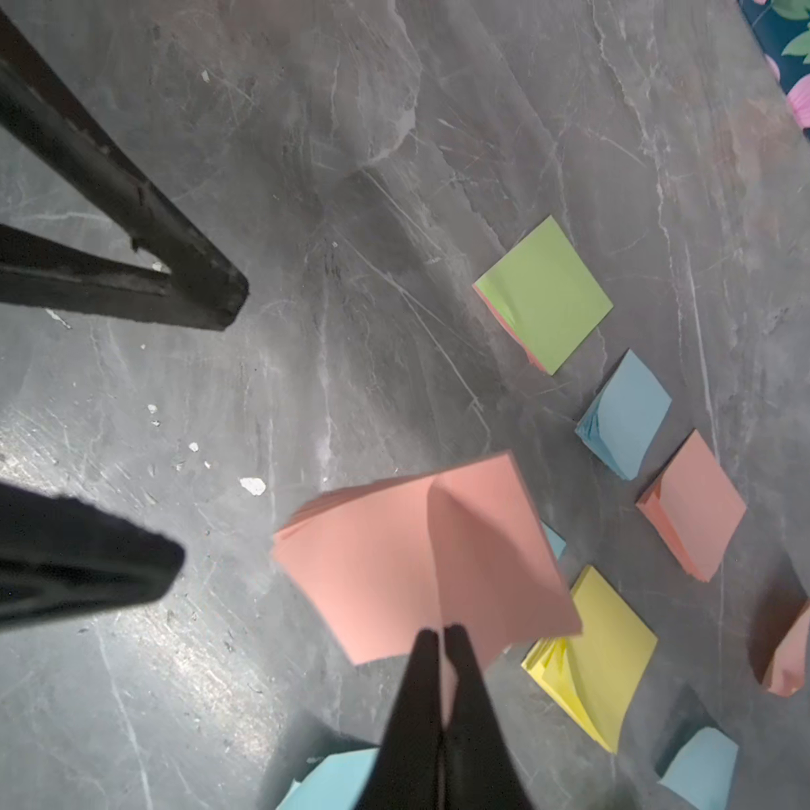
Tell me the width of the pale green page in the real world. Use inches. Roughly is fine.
Measured across, the pale green page comes to 3in.

